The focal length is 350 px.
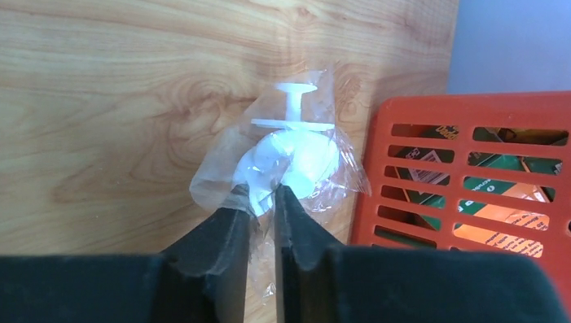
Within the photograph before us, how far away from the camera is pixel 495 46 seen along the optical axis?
0.430 metres

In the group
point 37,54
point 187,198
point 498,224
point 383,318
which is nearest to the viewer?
point 383,318

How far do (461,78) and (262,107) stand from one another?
382mm

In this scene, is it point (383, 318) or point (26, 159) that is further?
point (26, 159)

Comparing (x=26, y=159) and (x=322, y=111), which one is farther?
(x=322, y=111)

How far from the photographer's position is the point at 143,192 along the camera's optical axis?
120mm

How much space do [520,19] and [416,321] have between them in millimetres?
495

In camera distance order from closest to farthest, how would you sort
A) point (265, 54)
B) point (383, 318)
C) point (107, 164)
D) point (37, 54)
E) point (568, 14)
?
1. point (383, 318)
2. point (37, 54)
3. point (107, 164)
4. point (265, 54)
5. point (568, 14)

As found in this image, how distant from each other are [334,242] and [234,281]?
0.027m

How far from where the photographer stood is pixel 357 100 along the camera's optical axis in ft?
0.785

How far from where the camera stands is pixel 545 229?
19.4 centimetres

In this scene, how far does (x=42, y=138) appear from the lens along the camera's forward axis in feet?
0.298

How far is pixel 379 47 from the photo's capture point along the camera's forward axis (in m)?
0.253

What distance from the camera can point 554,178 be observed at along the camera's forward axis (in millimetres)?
185

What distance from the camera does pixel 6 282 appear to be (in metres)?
0.031

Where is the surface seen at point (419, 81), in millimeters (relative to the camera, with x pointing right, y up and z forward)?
(125, 75, 335)

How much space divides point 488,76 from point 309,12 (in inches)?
13.80

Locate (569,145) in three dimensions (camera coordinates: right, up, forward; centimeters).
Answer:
(14.0, 0.8, 18.2)

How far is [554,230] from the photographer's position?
0.609ft

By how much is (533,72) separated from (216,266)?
474mm

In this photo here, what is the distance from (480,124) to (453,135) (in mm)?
17

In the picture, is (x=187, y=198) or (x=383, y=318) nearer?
(x=383, y=318)

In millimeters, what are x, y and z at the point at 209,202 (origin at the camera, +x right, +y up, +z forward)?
(-30, -16, 134)
